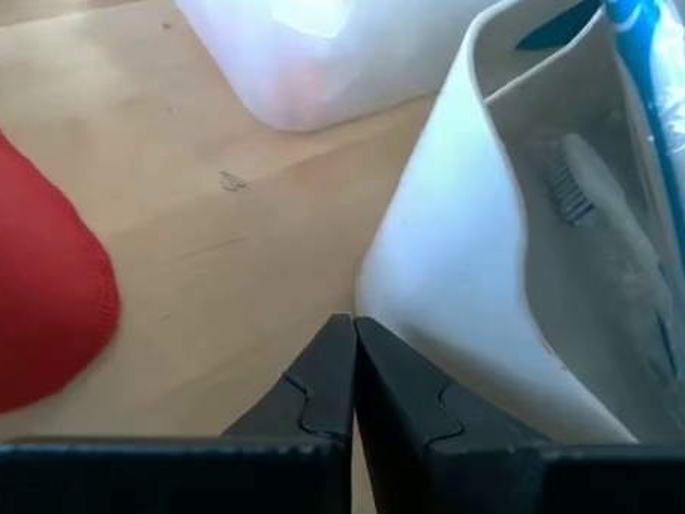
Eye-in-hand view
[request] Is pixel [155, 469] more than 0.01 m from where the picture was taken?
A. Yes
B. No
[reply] A.
